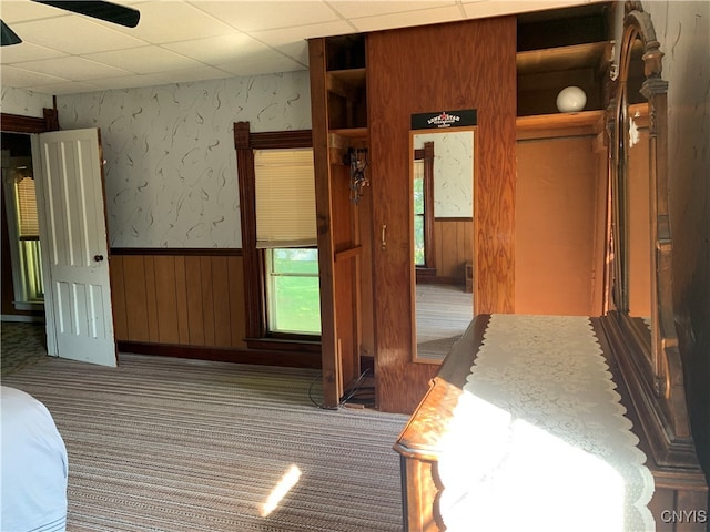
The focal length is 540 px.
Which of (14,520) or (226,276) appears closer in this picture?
(14,520)

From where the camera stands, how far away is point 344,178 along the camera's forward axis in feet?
12.5

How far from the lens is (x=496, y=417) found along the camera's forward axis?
1280 millimetres

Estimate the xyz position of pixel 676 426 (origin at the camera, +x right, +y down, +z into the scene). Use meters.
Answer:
(0.65, 0.32, 1.08)

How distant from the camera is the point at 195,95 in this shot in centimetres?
466

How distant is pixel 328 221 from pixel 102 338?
268cm

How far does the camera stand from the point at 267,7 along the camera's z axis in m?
2.82

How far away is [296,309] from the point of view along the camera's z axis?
186 inches

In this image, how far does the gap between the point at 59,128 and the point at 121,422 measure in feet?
10.2

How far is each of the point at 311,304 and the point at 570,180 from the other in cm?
231

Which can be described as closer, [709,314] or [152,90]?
[709,314]

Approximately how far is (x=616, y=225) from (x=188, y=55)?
311 cm

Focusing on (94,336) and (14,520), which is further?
(94,336)

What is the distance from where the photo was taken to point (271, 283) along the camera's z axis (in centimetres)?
471

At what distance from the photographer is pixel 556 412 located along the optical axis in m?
1.29

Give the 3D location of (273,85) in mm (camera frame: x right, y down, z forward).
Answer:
(-672, -1486, 4422)

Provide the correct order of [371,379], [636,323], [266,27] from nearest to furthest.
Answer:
[636,323] < [266,27] < [371,379]

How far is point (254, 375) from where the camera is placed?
14.6ft

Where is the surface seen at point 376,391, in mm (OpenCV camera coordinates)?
(145, 845, 3600)

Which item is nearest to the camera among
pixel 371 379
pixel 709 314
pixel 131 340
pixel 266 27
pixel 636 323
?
pixel 709 314

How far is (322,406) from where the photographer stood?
372 cm

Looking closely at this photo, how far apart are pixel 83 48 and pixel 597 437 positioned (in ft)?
12.4

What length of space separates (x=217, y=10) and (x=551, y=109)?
2159 mm
